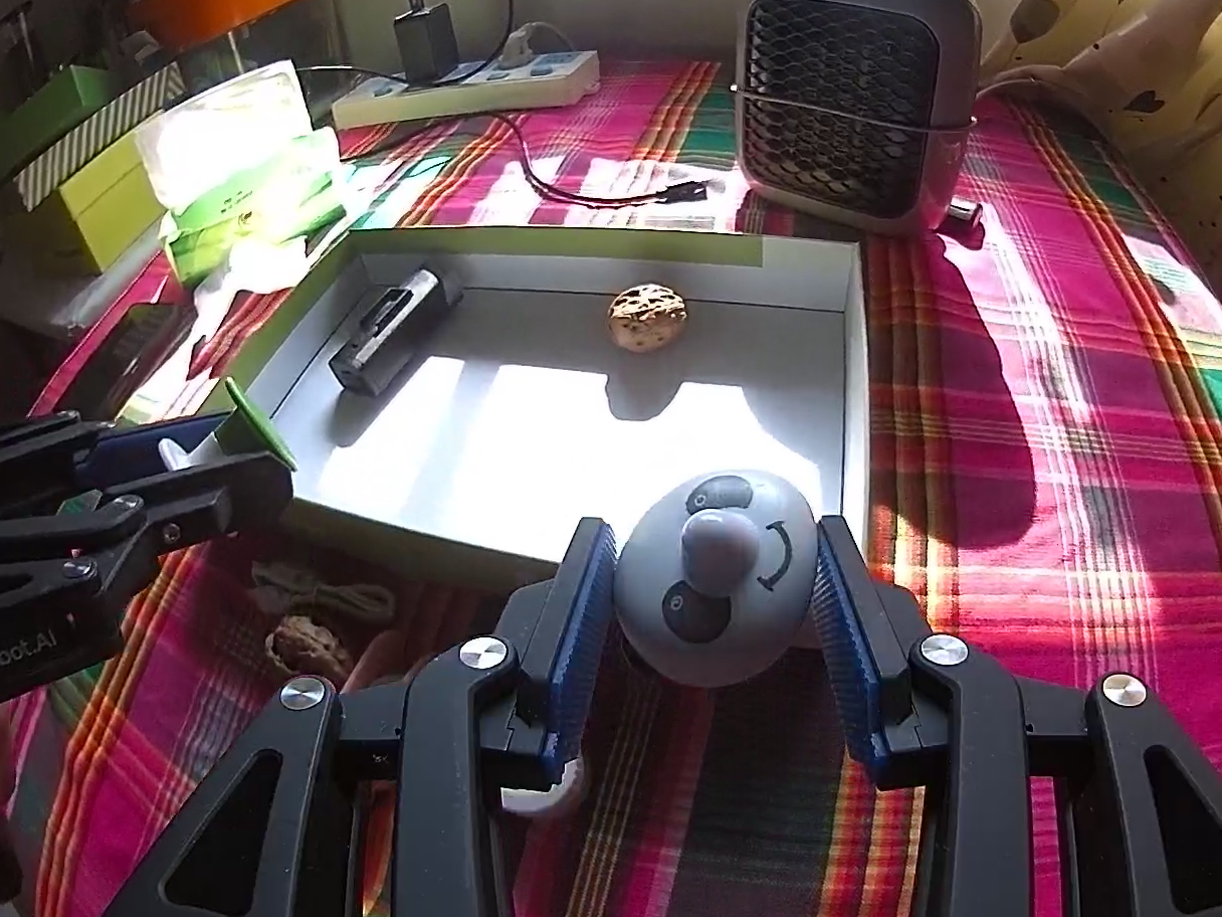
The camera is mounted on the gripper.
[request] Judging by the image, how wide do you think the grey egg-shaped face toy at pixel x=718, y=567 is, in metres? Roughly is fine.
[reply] roughly 0.04 m
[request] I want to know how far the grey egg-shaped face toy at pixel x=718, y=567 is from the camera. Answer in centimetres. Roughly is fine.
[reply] Close to 10 cm.
